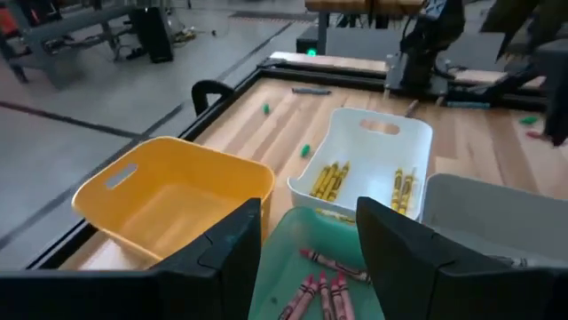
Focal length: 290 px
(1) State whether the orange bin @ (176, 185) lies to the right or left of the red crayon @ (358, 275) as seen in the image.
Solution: left
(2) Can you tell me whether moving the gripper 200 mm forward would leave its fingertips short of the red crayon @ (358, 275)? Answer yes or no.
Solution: no
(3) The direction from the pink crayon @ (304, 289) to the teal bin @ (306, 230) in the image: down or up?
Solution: up
